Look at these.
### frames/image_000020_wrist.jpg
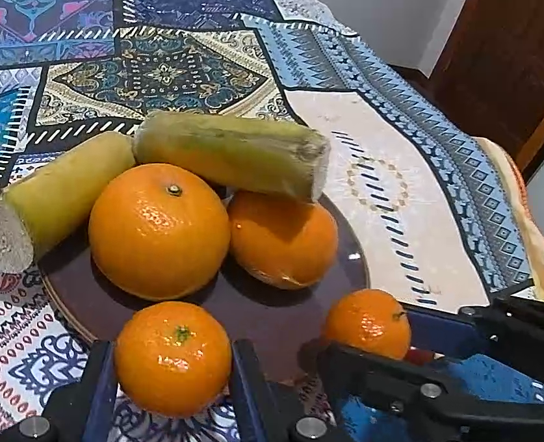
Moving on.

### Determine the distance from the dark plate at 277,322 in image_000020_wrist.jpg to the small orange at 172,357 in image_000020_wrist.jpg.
4.6 inches.

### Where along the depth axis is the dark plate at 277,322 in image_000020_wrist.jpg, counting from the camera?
8.3 inches.

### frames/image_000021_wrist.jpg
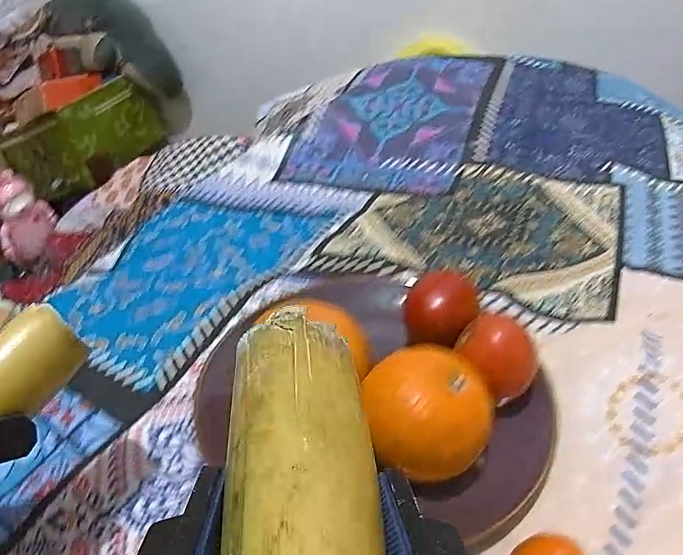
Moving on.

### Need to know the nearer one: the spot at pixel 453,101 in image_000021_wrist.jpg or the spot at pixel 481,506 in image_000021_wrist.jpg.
The spot at pixel 481,506 in image_000021_wrist.jpg.

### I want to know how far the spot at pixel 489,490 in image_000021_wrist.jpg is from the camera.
8.0 inches.

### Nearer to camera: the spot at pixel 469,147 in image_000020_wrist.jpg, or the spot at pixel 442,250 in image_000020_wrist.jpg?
The spot at pixel 442,250 in image_000020_wrist.jpg.

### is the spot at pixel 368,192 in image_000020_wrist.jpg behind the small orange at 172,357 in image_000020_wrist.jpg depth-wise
Yep.

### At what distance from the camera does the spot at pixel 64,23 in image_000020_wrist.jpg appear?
14.3 inches.

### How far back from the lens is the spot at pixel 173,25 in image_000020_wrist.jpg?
16.4 inches.

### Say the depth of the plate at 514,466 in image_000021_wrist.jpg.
8.3 inches.

